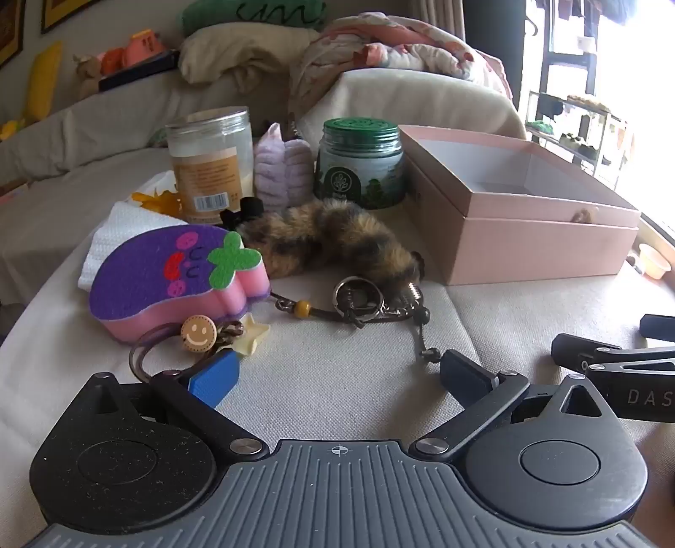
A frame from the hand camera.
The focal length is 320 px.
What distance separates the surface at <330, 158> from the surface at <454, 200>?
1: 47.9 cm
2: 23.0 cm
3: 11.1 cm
3
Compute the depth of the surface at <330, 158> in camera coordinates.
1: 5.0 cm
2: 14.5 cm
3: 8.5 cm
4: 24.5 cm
4
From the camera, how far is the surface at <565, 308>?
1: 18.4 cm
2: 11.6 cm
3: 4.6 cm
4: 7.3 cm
1
